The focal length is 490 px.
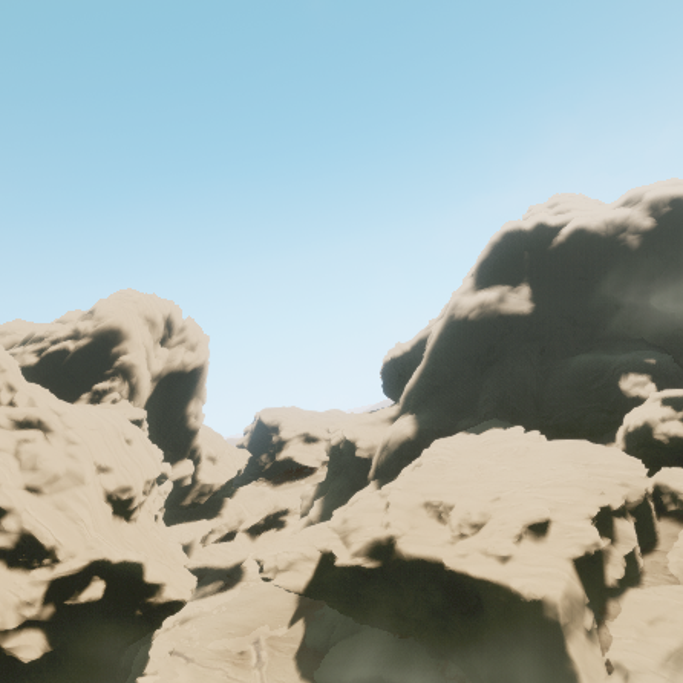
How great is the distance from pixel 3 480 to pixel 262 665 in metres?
36.0

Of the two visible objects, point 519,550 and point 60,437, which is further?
point 60,437

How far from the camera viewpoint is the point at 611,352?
204 feet

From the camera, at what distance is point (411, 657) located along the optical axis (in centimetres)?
4431

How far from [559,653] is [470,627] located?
659 centimetres

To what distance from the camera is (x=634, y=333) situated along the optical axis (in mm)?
65419

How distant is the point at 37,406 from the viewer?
51.8m

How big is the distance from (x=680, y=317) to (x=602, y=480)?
36.3 m

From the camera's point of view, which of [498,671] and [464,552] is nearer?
[498,671]

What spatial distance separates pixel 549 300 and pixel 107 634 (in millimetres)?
64879

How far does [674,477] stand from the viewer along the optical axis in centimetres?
4021

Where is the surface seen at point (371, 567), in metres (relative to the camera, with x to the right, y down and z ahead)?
(2.64, 19.10, 40.05)

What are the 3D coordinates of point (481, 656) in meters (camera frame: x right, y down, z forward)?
(9.92, 22.18, 32.56)

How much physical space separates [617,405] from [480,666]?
35.8 meters

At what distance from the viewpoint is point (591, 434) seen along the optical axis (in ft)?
182

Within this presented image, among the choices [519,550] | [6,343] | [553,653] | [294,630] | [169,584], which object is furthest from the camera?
[6,343]

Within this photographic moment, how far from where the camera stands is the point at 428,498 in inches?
1736

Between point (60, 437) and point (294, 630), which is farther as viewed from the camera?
point (294, 630)

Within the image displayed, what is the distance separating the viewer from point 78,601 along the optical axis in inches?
1479

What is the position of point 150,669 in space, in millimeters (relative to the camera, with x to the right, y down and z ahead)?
(-22226, 38906, 57368)

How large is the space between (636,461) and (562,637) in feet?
64.4

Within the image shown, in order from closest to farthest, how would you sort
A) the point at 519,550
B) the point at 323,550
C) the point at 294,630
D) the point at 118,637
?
the point at 519,550, the point at 118,637, the point at 323,550, the point at 294,630

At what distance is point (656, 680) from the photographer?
89.0 feet
